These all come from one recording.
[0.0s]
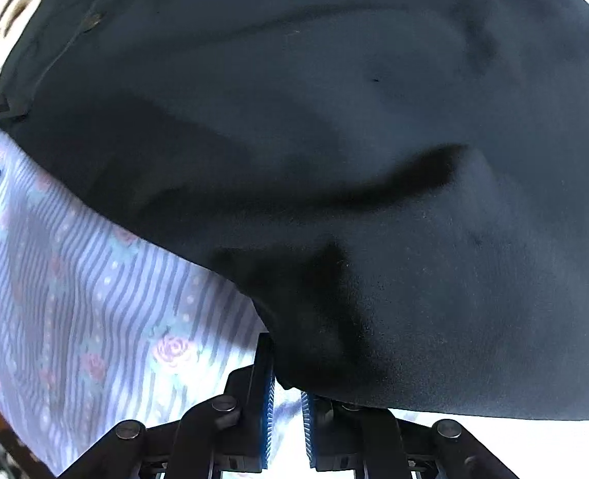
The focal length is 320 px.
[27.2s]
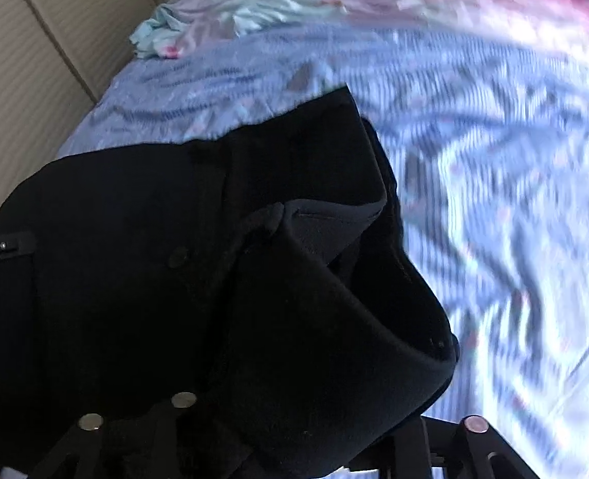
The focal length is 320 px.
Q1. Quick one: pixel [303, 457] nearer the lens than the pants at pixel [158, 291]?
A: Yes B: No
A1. A

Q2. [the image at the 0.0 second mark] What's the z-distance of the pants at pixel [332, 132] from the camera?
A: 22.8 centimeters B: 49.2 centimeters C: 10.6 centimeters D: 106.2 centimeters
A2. C

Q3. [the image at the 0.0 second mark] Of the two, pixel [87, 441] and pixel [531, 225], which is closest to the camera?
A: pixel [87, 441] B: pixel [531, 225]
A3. B

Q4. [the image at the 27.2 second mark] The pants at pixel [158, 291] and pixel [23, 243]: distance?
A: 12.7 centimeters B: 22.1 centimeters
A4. A

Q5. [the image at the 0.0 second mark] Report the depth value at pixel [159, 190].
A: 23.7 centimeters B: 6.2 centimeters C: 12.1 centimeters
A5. C

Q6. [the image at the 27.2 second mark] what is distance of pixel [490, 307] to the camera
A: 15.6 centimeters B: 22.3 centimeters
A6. B

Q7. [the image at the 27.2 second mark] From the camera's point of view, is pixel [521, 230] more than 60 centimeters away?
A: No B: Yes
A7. A

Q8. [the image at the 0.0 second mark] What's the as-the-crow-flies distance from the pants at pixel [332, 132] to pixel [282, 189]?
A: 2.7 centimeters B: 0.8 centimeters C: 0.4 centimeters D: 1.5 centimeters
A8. A

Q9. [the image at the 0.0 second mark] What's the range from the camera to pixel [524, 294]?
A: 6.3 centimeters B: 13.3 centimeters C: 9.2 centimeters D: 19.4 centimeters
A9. C

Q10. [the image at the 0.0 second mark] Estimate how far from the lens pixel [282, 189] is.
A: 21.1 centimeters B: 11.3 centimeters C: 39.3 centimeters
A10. B

